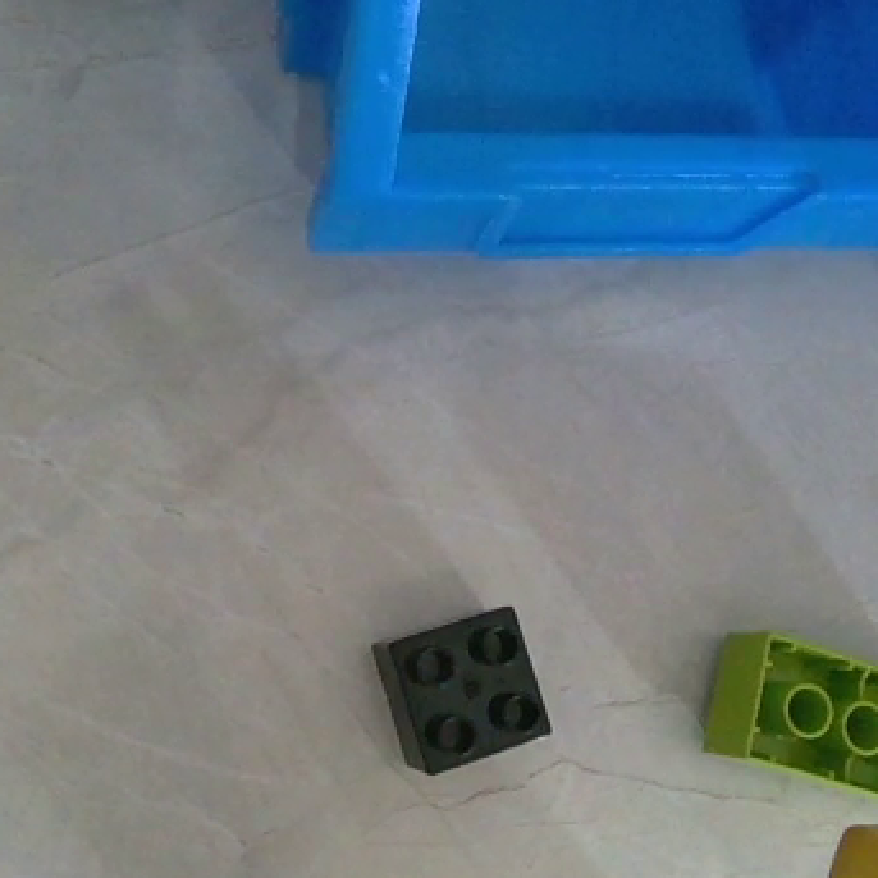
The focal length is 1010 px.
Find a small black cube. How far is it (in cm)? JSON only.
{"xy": [464, 687], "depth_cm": 23.1}
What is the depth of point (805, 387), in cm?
28.0
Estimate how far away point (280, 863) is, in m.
0.23
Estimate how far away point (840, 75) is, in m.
0.26
